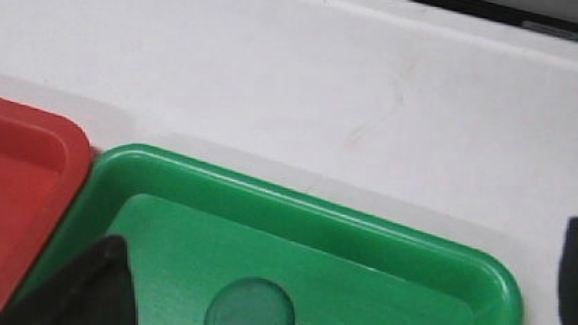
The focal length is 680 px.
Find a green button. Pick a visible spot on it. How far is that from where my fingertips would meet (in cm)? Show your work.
Where the fingertips would meet: at (352, 278), depth: about 11.7 cm
Green button: at (249, 320), depth: about 28.6 cm
Ahead = object depth - fingertip depth = 28.6 - 11.7 = 16.9 cm
Right of the fingertips: about -4.2 cm
Down from the fingertips: about 6.3 cm
Straight-line distance = sqrt(ahead^2 + right^2 + down^2) = sqrt(16.9^2 + (-4.2)^2 + 6.3^2) = 18.5 cm
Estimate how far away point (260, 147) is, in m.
0.42
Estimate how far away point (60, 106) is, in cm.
44.4
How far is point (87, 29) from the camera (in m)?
0.48
